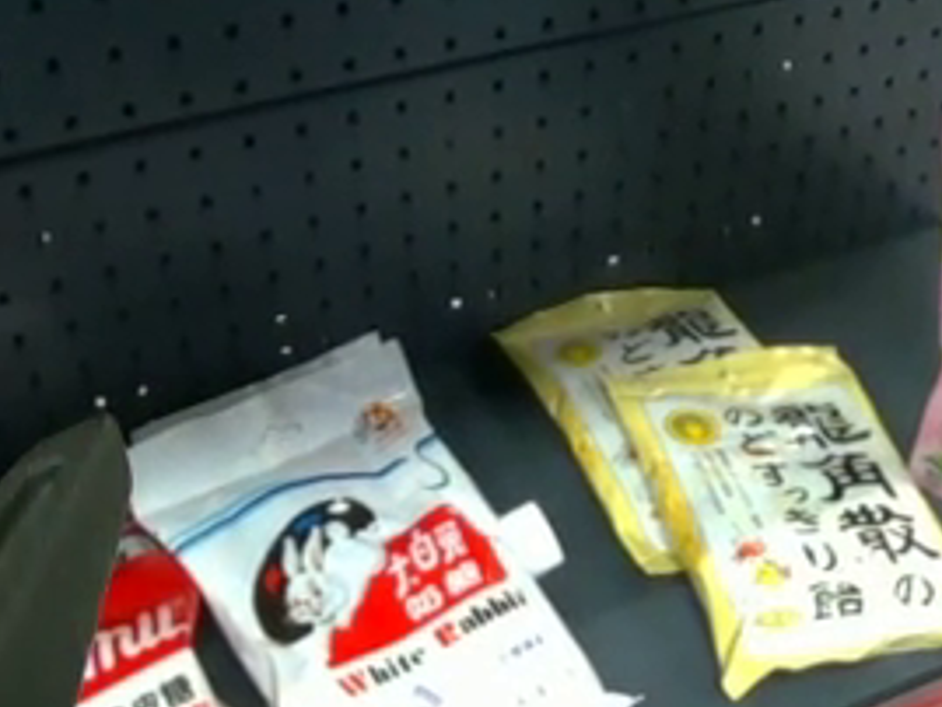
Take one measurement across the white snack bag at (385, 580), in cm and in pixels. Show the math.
Actual size ≈ 12.3 cm
Opposite edges: (249, 669), (490, 512)
Size in the image = √((490 − 249)² + (669 − 512)²) = 288 px
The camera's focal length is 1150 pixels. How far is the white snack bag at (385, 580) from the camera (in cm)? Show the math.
Depth = focal length × actual size / size in the image = 1150 × 12.3 / 288 = 49.1 cm
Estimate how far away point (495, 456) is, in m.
0.588
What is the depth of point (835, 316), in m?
0.667
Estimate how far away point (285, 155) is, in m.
0.532
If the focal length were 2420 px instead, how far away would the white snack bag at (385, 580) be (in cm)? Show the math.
Depth = focal length × actual size / size in the image = 2420 × 12.3 / 288 = 103.4 cm
